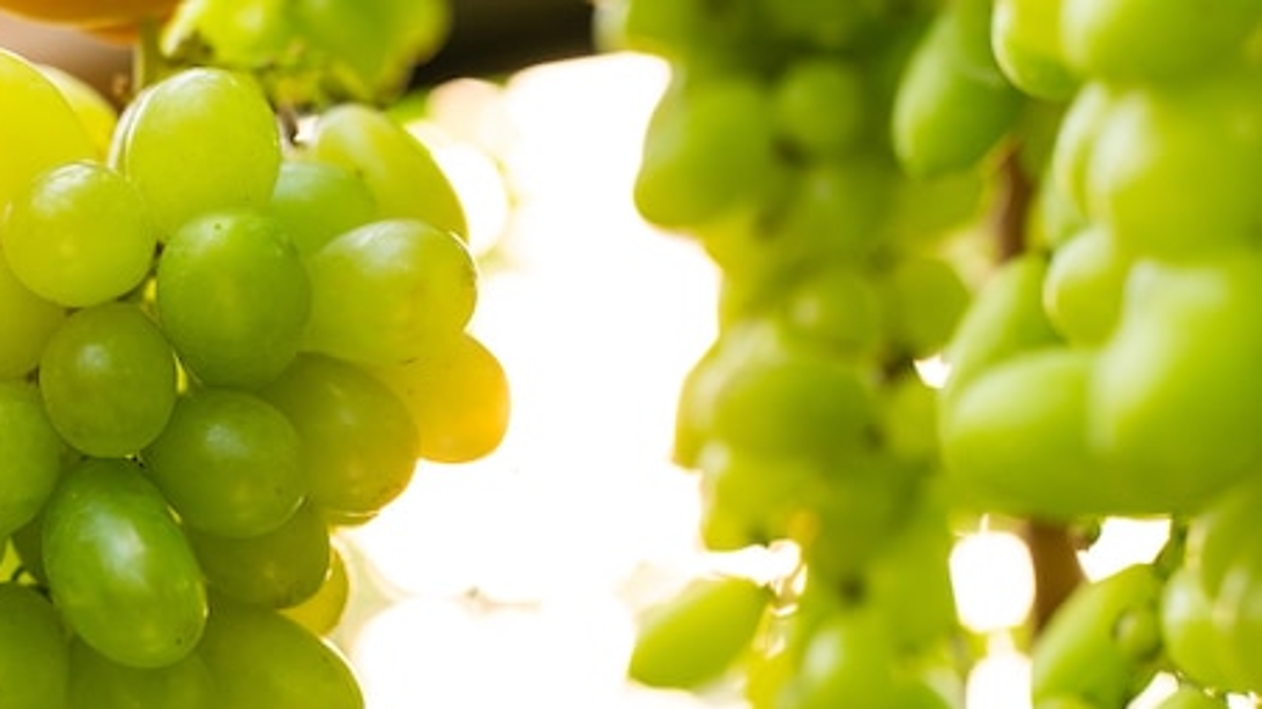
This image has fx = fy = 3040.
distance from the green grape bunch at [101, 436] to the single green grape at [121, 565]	2 cm.
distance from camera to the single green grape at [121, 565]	35 cm.
